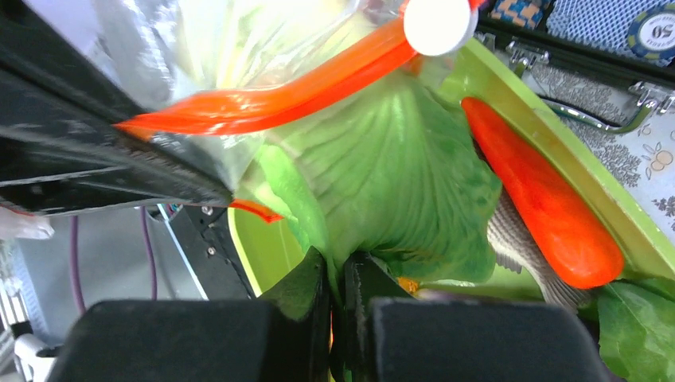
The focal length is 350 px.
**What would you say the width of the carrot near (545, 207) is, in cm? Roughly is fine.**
Best guess: 4 centimeters.

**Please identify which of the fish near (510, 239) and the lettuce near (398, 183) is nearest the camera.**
The lettuce, it seems.

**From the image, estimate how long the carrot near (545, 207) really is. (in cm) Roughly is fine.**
Probably 18 centimeters.

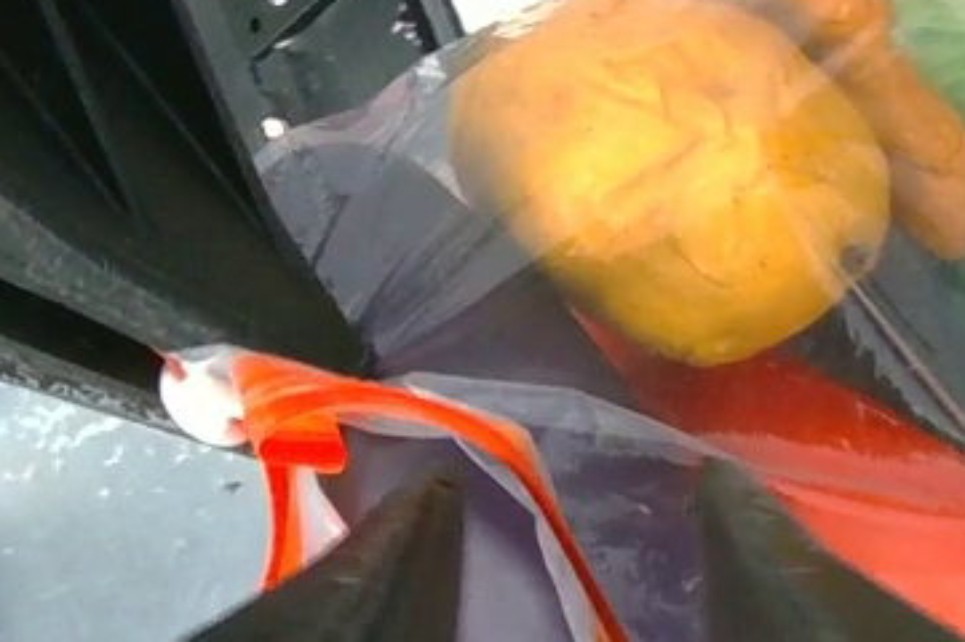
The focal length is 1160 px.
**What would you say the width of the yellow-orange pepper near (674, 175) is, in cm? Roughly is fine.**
Best guess: 7 centimeters.

